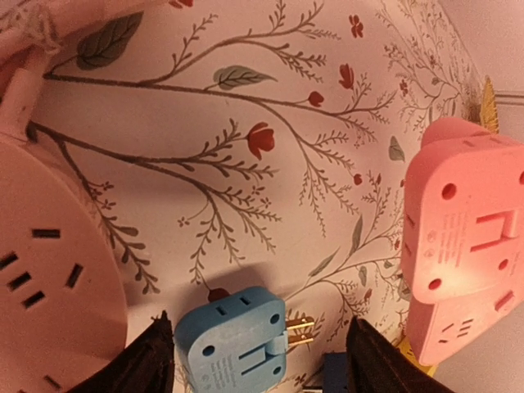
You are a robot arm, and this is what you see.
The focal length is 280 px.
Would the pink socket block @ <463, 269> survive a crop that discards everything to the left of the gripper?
Yes

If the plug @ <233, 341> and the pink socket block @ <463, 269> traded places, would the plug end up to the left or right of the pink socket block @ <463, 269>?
Right

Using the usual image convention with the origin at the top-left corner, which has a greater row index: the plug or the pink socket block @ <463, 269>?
The plug

